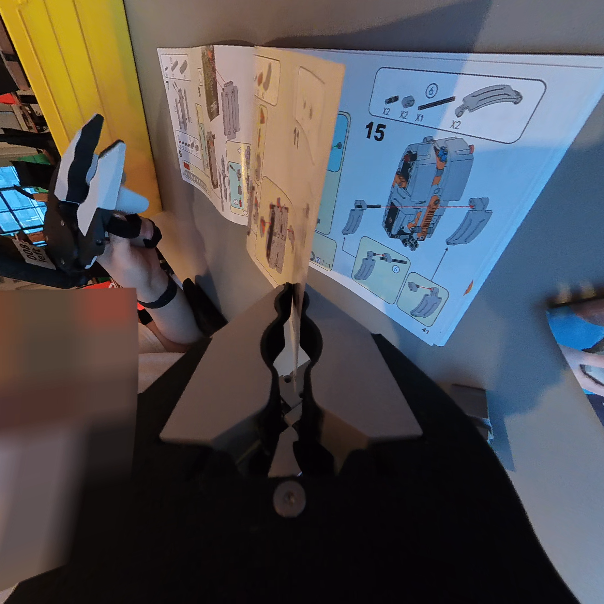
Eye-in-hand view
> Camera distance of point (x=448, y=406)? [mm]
72
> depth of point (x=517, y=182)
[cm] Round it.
11
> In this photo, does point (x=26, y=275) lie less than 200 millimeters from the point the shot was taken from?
No
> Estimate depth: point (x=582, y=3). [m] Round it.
0.09
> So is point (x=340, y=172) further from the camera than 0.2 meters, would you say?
No
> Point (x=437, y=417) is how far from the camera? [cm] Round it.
7
